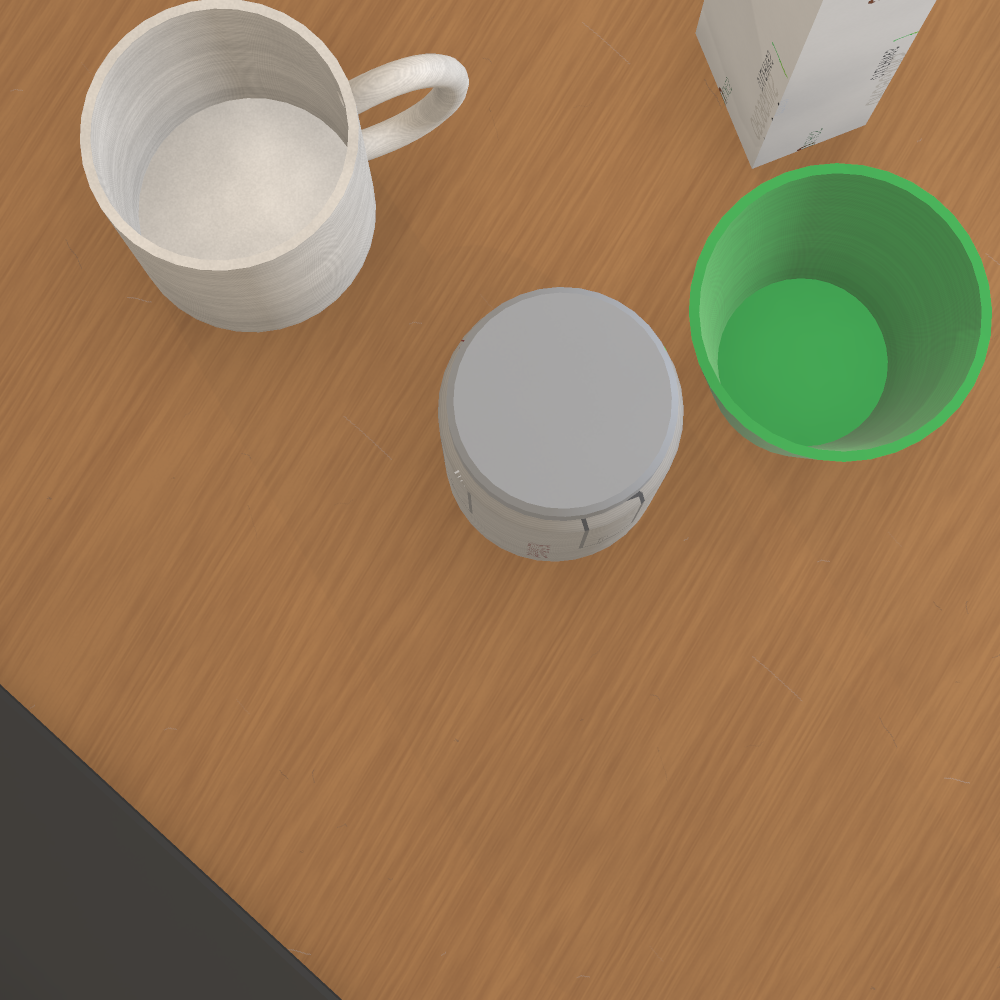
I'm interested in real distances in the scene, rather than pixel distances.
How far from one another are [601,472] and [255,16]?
17.0 cm

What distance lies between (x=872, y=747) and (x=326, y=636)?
17.8 centimetres

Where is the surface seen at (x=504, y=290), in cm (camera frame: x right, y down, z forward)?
(0.1, -6.8, 76.9)

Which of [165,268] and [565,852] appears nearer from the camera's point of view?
[165,268]

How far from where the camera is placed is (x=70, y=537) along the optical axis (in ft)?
2.49

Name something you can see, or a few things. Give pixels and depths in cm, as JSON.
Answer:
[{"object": "mug", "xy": [247, 157], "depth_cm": 77.0}, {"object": "jar", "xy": [558, 422], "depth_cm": 64.7}]

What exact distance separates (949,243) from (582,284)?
132 mm

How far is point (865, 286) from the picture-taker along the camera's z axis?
753 mm

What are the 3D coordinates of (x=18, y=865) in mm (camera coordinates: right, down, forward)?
(-150, 114, 738)

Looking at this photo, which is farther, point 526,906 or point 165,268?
point 526,906

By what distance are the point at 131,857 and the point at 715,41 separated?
31.7 centimetres

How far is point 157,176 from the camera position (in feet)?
2.52

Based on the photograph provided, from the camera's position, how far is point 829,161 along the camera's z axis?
2.539ft

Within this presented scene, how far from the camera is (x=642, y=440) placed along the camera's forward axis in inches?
25.44

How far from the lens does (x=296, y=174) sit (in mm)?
769

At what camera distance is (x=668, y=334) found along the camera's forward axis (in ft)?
2.52

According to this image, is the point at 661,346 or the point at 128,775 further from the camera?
the point at 128,775

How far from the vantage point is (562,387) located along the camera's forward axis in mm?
648
